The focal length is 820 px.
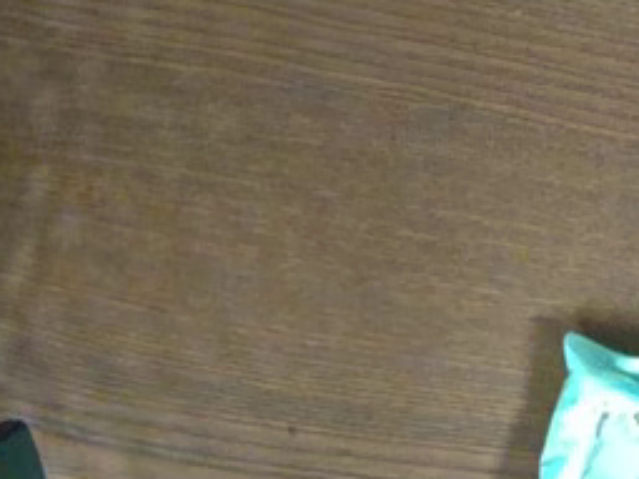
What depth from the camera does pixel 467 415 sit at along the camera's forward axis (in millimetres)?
341

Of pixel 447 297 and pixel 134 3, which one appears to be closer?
pixel 447 297

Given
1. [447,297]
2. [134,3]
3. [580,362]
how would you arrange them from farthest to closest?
[134,3] > [447,297] > [580,362]

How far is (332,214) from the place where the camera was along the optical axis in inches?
13.86

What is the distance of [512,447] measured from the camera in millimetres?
337

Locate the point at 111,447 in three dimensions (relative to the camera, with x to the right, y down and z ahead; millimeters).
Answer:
(-83, 85, 359)

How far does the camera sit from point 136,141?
36.4cm

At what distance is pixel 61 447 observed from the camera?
1.187 ft

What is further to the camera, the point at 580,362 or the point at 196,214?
the point at 196,214

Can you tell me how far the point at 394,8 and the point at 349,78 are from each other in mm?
37

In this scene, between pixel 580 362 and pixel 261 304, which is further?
pixel 261 304

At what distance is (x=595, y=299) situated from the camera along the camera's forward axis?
336mm

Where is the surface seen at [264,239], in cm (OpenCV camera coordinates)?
(-2.2, -0.1, 35.5)

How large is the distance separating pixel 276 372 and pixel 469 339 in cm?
8.2

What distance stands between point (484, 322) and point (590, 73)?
0.118 m

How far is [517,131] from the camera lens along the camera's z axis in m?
0.343

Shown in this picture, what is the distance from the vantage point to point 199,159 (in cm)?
36.1

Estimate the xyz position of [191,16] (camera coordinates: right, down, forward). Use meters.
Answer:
(-0.055, -0.098, 0.364)

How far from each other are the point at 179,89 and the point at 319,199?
0.256ft

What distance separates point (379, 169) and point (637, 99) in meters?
0.117

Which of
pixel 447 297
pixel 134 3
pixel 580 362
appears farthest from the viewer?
pixel 134 3

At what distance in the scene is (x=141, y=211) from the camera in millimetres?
362

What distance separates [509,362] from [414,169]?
91 millimetres
